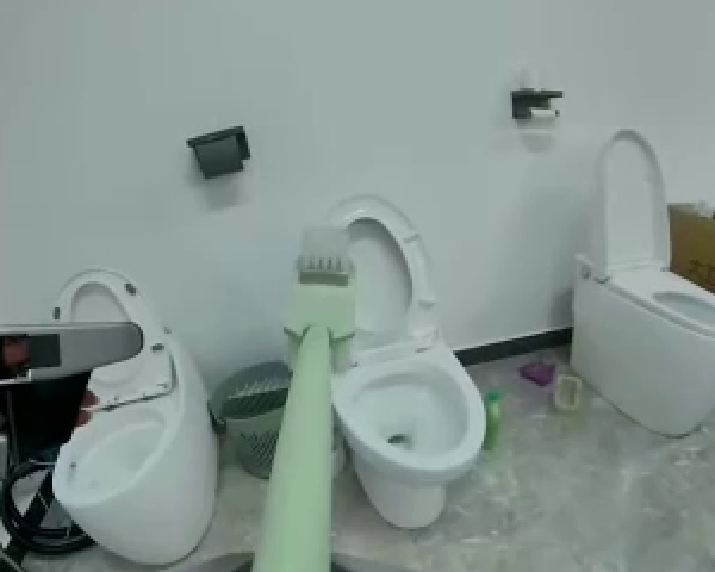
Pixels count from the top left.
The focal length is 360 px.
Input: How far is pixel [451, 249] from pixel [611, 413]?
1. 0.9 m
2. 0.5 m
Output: 1.
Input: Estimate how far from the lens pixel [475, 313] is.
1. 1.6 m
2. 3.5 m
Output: 1.
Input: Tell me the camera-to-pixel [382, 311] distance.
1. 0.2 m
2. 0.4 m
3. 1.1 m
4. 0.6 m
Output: 3.
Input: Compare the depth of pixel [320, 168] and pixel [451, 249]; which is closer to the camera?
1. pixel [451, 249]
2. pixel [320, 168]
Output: 2.
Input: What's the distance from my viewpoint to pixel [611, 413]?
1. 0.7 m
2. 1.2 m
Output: 2.
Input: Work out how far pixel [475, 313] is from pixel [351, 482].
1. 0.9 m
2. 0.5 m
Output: 1.
